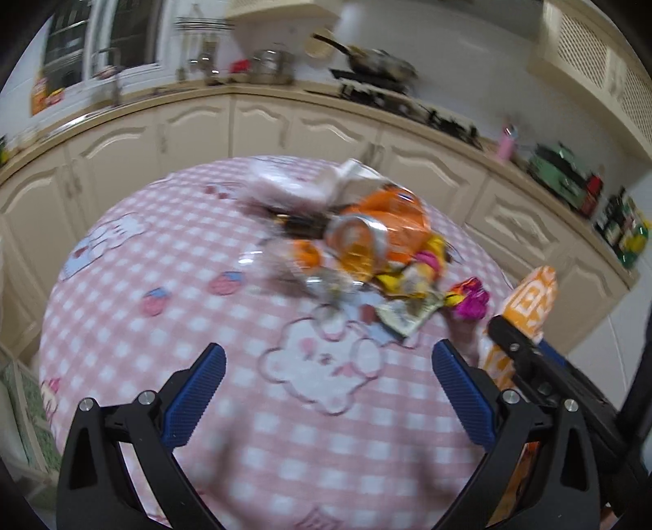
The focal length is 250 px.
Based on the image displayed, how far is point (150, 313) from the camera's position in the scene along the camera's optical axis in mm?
160

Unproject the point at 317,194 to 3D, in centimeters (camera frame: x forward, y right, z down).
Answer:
(25.9, -1.1, -8.4)

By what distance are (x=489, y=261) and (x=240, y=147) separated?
124.2 centimetres

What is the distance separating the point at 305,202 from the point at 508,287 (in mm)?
279

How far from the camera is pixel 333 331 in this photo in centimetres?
18.7

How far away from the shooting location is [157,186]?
29.7cm

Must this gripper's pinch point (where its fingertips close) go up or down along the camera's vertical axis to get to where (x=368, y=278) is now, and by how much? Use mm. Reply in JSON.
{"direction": "up", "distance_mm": 30}

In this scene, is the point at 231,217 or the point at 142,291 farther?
the point at 231,217

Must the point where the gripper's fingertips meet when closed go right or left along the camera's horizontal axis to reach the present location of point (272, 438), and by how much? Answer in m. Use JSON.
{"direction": "left", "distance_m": 0.033}

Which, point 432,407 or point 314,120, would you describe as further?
point 314,120

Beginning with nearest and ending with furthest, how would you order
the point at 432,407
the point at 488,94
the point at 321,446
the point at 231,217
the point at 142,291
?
the point at 321,446, the point at 432,407, the point at 142,291, the point at 231,217, the point at 488,94

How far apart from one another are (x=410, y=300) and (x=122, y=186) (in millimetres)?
1127

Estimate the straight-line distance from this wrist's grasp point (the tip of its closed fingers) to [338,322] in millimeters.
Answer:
64

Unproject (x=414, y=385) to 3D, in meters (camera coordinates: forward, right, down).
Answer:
(0.163, 0.063, 0.082)

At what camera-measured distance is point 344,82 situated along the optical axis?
2.839ft

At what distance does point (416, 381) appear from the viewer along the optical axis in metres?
0.165

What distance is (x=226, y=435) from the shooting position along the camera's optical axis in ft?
0.383

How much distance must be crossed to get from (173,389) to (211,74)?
1.887 m

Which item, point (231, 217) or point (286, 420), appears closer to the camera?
point (286, 420)

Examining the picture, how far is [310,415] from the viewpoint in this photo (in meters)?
0.137

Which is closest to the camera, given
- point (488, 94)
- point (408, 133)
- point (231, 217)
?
point (231, 217)

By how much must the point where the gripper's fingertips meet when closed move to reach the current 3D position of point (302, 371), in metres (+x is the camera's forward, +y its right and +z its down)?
(0.028, -0.017, 0.031)

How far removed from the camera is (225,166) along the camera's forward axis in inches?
14.41

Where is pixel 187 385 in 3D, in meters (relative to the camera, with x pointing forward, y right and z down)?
(0.075, -0.051, 0.041)

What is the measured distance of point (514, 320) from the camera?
0.465 feet

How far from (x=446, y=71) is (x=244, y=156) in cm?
114.3

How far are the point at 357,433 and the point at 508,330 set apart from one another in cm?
11.2
